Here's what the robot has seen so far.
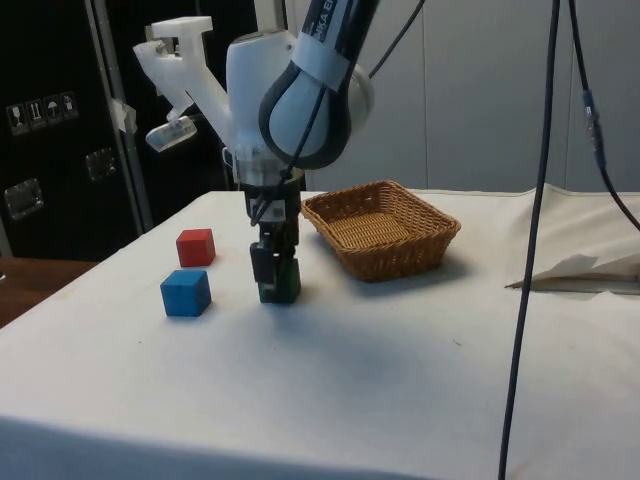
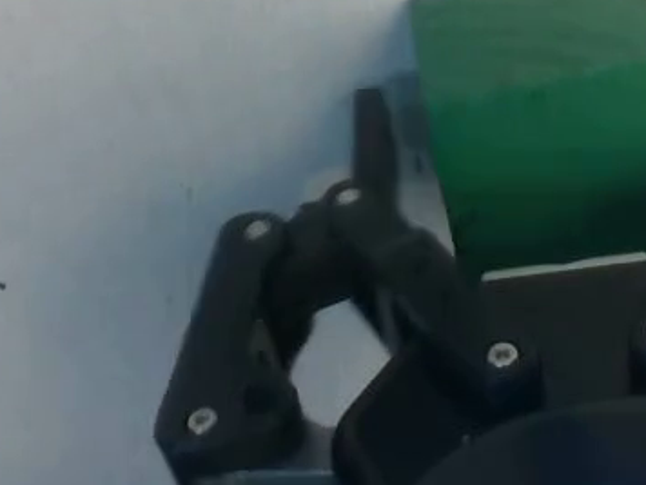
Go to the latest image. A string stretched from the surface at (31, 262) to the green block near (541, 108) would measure 14.8 cm.
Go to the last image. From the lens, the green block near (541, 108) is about 20.8 cm away.
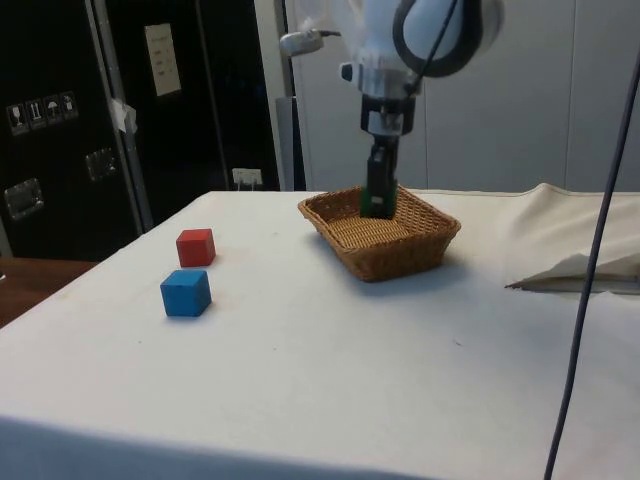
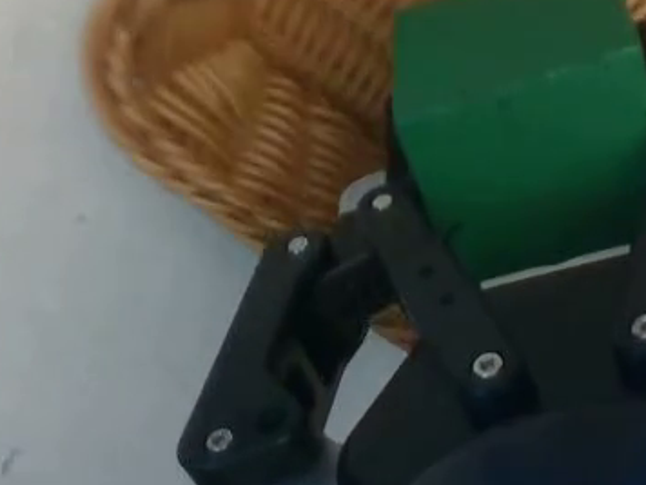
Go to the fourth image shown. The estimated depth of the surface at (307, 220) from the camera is 31.1 cm.
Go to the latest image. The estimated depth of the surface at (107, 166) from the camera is 36.8 cm.
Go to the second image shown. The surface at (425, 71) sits 22.0 cm from the camera.
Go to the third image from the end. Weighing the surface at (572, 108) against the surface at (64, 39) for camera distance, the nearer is the surface at (572, 108).
